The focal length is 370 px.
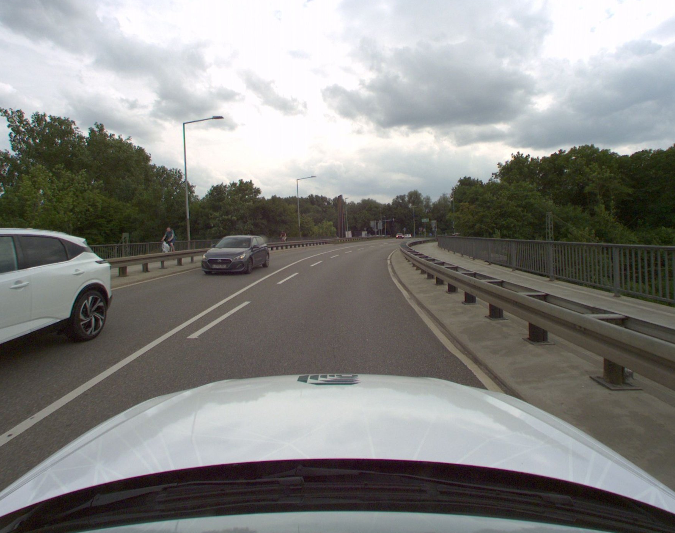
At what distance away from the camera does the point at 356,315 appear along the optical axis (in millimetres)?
6843

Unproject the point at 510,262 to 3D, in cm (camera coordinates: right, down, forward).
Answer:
(558, -15, 1232)

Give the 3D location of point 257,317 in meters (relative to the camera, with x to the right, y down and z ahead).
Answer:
(-1.45, 0.89, 6.63)

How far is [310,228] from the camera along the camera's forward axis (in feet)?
200

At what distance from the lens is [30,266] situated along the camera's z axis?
402cm

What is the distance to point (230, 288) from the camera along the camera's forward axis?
1002 cm

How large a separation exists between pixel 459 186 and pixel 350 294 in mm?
66871

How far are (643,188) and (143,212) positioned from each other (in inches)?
3338

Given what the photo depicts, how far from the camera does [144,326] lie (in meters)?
5.99

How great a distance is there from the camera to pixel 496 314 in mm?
6147

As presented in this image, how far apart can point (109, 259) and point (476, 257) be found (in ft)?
46.9

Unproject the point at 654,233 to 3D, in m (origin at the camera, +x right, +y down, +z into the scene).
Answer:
(47.78, -5.15, 57.96)

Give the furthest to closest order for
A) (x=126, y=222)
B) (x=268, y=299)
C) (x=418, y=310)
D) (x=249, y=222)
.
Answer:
1. (x=126, y=222)
2. (x=249, y=222)
3. (x=268, y=299)
4. (x=418, y=310)

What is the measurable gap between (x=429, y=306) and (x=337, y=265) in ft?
31.4

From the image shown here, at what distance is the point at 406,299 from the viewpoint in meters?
8.50

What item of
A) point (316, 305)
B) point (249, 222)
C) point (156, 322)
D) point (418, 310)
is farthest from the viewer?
point (249, 222)

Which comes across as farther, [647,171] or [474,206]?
[647,171]

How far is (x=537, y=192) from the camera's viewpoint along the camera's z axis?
5909cm

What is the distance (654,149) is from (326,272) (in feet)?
267

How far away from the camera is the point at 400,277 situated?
493 inches

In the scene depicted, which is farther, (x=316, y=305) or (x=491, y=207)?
(x=491, y=207)

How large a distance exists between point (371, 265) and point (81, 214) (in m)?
45.7

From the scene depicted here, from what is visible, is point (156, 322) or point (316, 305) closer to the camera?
point (156, 322)
